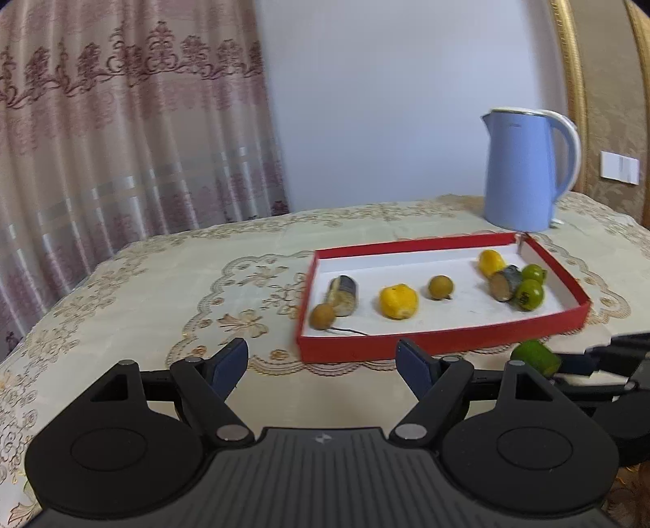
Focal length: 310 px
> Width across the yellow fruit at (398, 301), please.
Around 4.3 cm.
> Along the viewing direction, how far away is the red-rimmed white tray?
Around 23.8 cm.
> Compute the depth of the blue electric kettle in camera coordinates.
Around 45.5 cm.
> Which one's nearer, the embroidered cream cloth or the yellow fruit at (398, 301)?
The yellow fruit.
